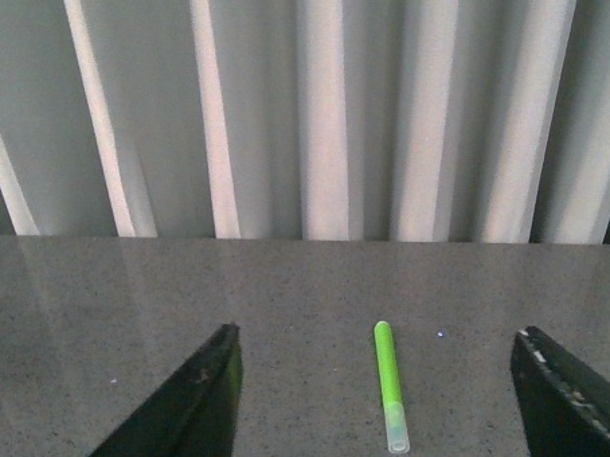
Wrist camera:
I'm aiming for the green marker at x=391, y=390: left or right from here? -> right
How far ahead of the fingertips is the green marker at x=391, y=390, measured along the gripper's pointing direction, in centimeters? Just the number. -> 22.9
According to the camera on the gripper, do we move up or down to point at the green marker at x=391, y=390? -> down
